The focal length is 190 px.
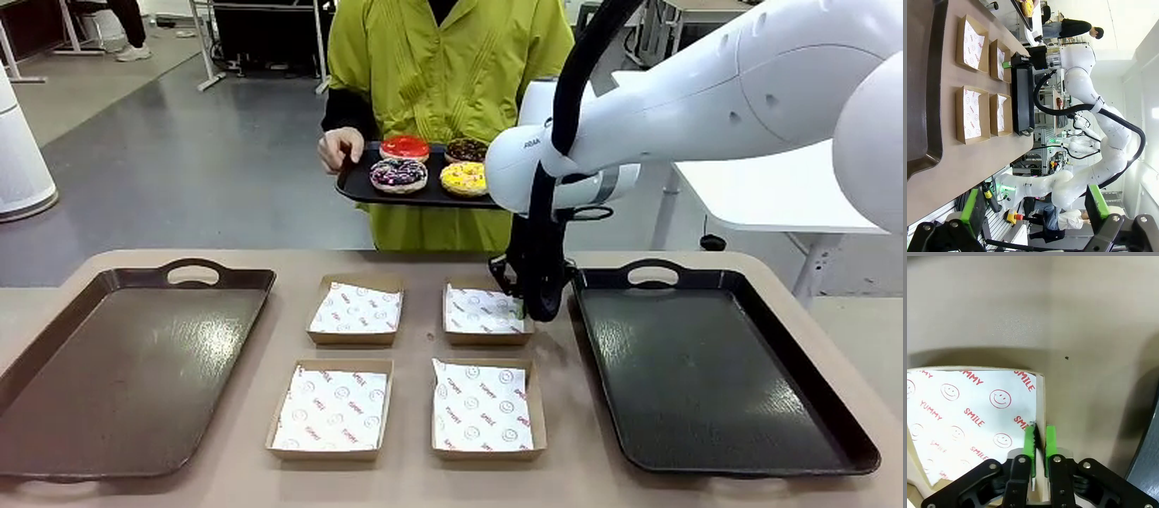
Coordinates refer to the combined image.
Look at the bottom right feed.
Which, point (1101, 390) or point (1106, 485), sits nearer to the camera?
point (1106, 485)

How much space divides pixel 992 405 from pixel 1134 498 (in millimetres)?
121

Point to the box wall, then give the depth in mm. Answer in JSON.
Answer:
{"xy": [1041, 398], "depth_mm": 133}

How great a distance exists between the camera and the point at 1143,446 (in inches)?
6.00

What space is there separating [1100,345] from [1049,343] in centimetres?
3.6

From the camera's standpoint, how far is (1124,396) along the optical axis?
14.0 centimetres

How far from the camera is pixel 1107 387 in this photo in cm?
13.8

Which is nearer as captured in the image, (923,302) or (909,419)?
(923,302)

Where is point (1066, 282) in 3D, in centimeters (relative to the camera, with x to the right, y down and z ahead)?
(2.2, -6.6, 11.3)

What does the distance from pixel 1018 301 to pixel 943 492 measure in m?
0.122

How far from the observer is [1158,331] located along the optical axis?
0.117 m

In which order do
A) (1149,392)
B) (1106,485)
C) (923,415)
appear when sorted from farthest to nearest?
(923,415) → (1149,392) → (1106,485)

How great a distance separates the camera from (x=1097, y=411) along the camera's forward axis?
0.147m

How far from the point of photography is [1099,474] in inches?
3.53

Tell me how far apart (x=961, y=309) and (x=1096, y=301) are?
0.095 metres

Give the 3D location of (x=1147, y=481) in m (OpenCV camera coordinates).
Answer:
(0.133, 0.115, 0.171)

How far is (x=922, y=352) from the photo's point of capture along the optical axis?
0.142 m

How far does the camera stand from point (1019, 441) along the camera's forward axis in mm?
163
